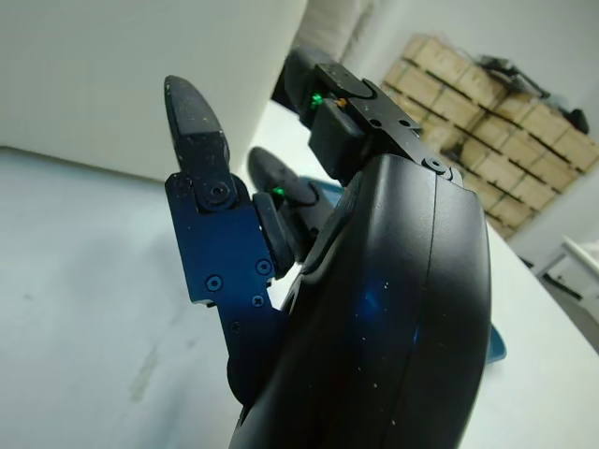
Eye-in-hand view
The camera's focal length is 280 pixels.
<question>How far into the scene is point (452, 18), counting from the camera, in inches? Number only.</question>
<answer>122.2</answer>
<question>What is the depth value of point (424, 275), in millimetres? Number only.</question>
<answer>60</answer>
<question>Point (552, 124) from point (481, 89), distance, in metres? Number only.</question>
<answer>1.072</answer>
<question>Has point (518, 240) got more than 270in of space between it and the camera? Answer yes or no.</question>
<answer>no</answer>
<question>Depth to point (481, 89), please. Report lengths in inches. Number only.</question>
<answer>139.7</answer>
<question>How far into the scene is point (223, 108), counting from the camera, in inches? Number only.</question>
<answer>7.6</answer>
